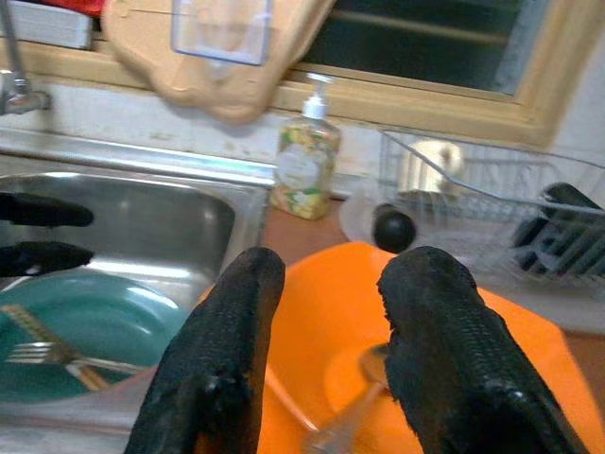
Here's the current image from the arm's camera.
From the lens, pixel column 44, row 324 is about 412 mm away.
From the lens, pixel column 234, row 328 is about 66 mm away.
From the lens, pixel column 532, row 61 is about 632 mm away.
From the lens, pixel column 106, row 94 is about 601 mm away.
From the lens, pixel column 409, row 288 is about 83 mm away.
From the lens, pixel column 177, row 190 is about 556 mm away.
